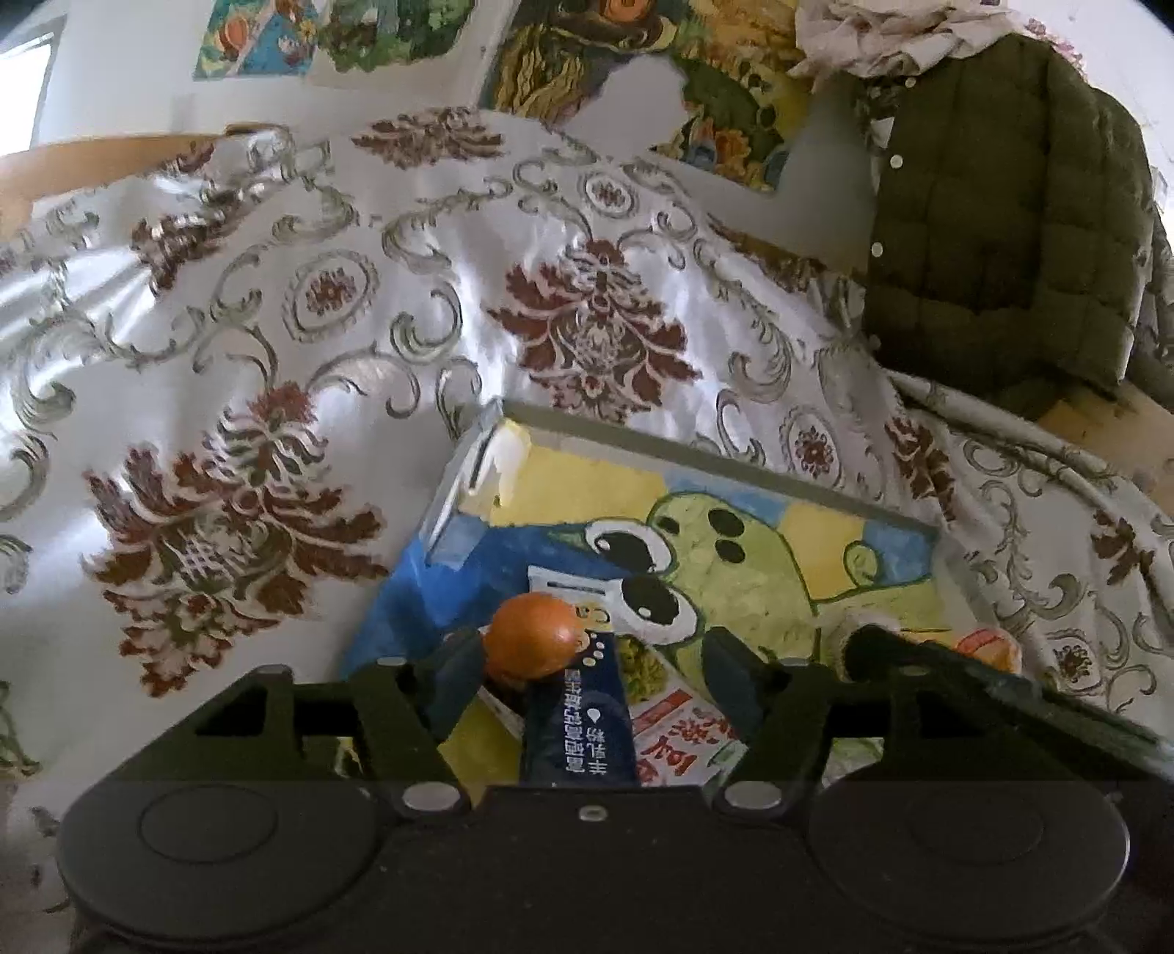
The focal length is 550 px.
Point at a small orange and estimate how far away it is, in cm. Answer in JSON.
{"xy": [531, 635], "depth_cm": 19.1}
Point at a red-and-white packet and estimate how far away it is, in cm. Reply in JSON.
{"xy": [682, 742], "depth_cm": 19.6}
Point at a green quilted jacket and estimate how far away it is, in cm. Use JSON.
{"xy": [1012, 243], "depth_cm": 47.3}
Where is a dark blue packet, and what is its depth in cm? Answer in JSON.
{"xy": [579, 726], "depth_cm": 18.2}
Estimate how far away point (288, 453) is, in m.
0.271
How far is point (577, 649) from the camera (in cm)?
20.1
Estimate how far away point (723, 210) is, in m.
0.841
